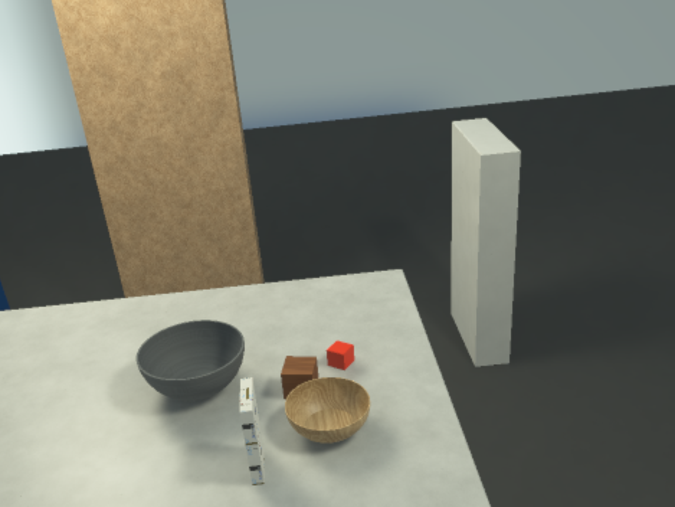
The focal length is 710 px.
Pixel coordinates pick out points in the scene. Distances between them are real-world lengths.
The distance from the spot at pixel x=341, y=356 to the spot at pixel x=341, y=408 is 10.2 cm.
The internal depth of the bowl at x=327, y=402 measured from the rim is 3.9 cm.
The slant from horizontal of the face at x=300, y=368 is 2°.
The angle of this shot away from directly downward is 64°.
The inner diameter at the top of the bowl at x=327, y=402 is 11.3 cm.
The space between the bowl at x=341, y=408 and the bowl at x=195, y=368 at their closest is 9.8 cm.
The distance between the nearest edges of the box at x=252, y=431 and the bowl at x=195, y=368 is 10.1 cm.
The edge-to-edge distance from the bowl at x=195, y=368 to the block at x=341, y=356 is 12.6 cm.
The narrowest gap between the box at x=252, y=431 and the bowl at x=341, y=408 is 3.8 cm.
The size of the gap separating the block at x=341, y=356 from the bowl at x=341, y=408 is 7.5 cm.
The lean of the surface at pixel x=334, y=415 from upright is 88°.
